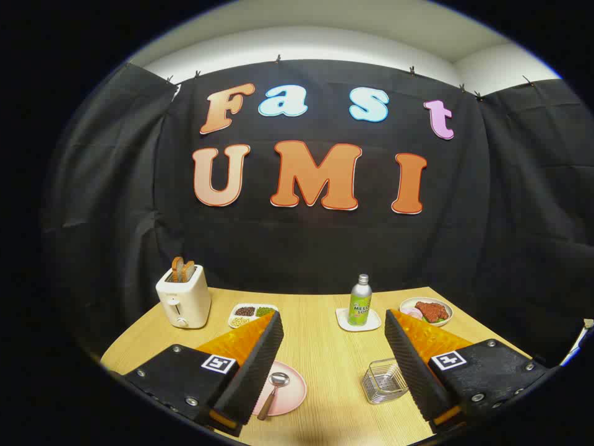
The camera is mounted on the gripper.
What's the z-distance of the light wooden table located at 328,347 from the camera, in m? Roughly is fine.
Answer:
0.44
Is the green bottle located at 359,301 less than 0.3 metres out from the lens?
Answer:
No
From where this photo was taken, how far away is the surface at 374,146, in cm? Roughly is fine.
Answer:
75
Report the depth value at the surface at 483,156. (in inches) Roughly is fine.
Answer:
25
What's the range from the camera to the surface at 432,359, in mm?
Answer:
51
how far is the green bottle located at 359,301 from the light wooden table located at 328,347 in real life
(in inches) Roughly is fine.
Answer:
7
